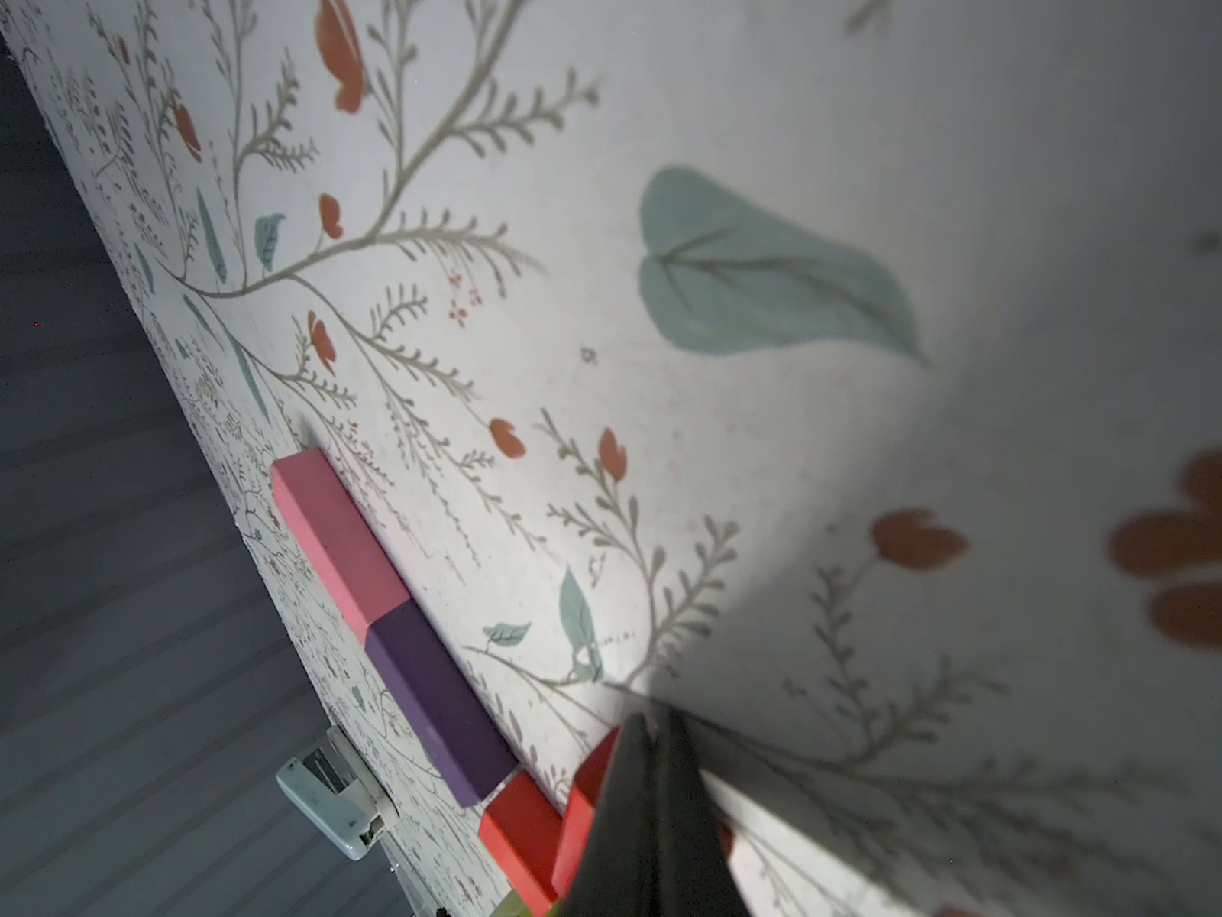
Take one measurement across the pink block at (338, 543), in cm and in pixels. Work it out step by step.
Actual span ≈ 5.9 cm
Edge pixels: (285, 457), (383, 615)
Span in pixels = √((383 − 285)² + (615 − 457)²) = 186 px
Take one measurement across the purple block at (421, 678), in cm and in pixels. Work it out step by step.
Actual span ≈ 5.9 cm
Edge pixels: (382, 617), (493, 789)
Span in pixels = √((493 − 382)² + (789 − 617)²) = 205 px
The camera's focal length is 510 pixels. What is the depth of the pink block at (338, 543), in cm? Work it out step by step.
Distance from the camera = focal length × actual span / span in pixels = 510 × 5.9 / 186 = 16.2 cm
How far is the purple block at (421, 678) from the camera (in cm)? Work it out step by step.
Distance from the camera = focal length × actual span / span in pixels = 510 × 5.9 / 205 = 14.7 cm
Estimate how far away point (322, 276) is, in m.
0.12
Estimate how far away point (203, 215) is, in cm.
16.8
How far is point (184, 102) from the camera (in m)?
0.14
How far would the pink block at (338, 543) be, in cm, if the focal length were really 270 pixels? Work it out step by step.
Distance from the camera = focal length × actual span / span in pixels = 270 × 5.9 / 186 = 8.6 cm
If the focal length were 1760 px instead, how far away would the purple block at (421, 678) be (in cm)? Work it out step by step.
Distance from the camera = focal length × actual span / span in pixels = 1760 × 5.9 / 205 = 50.7 cm
